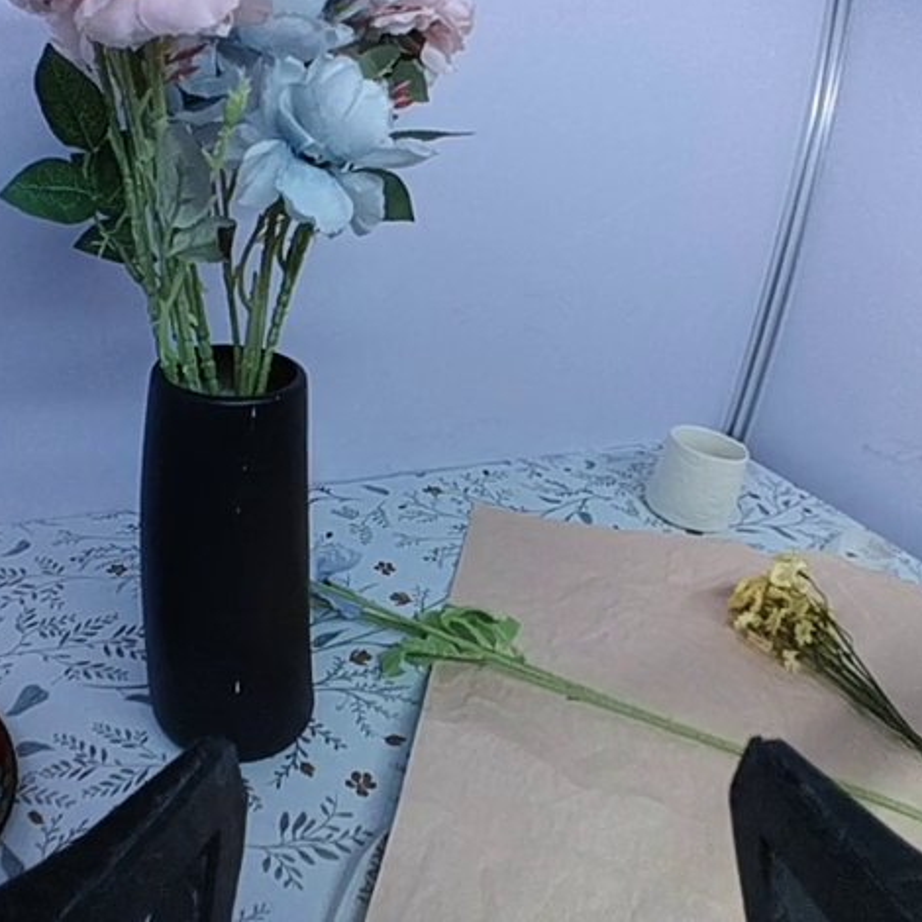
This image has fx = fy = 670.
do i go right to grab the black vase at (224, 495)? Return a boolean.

false

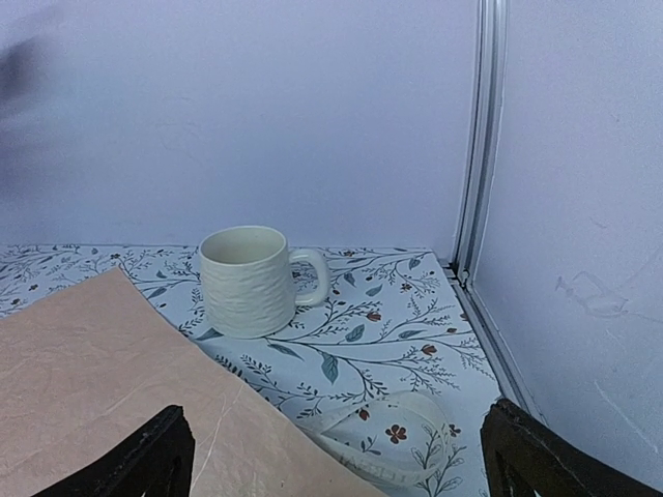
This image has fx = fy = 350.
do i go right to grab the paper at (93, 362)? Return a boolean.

false

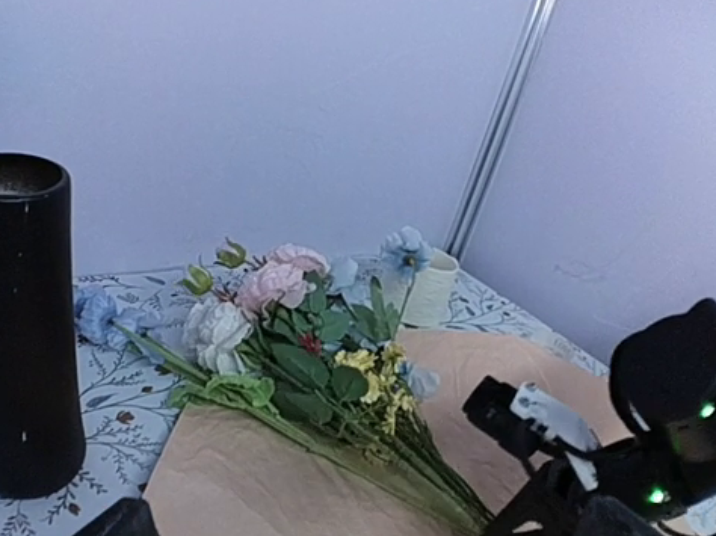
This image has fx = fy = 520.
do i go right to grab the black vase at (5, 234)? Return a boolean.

false

